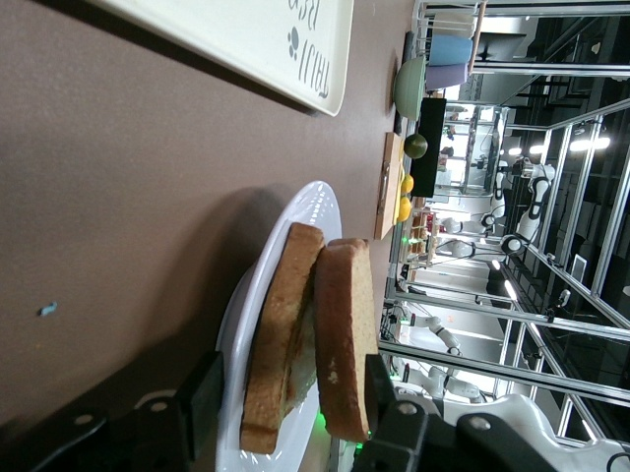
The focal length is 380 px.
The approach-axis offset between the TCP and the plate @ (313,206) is 8.1 centimeters.
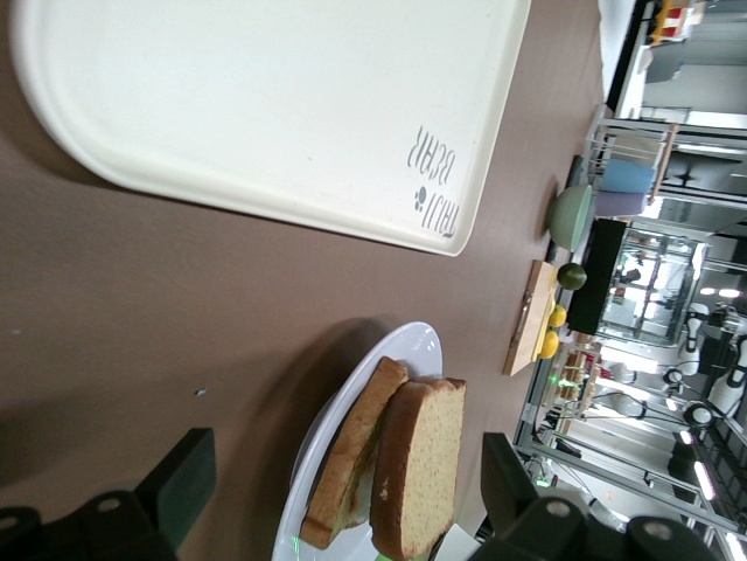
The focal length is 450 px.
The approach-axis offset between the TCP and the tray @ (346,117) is 8.7 centimeters.
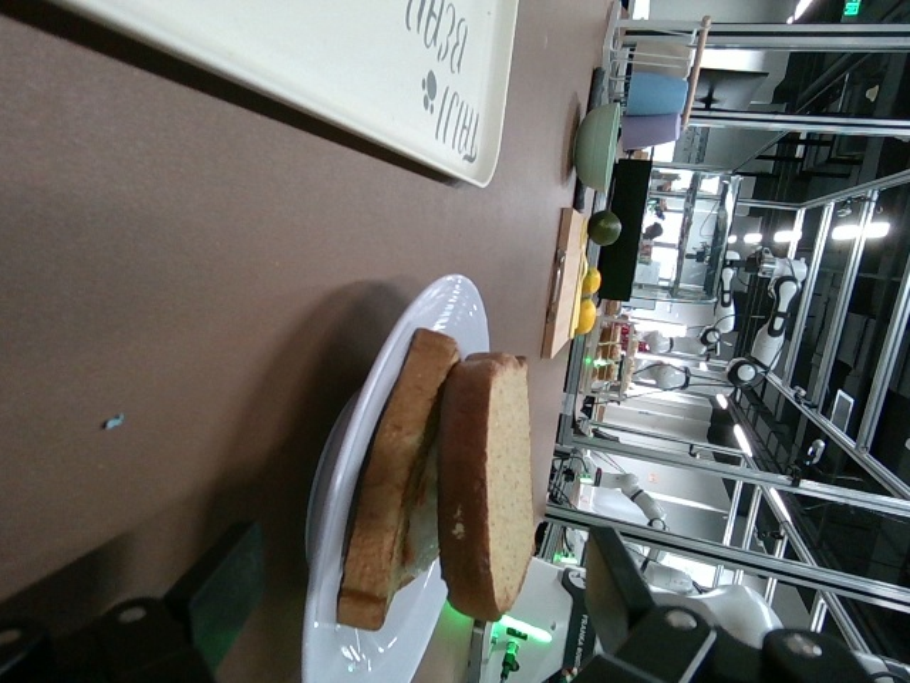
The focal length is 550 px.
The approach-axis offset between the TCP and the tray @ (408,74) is 9.9 centimeters.
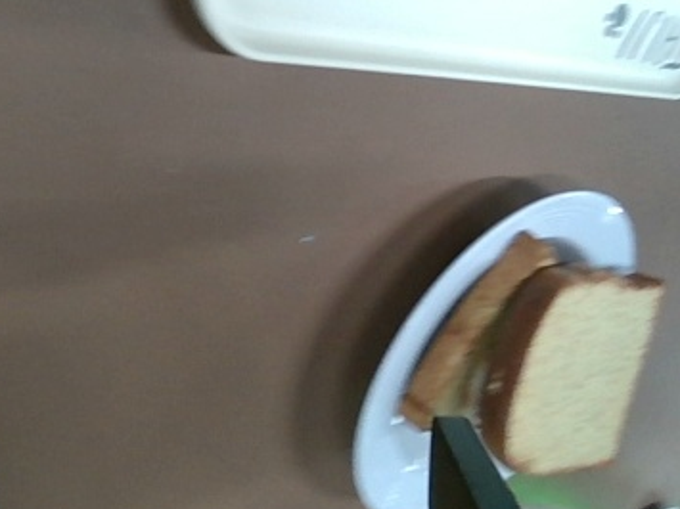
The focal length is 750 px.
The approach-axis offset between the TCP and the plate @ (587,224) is 24.5 centimeters.
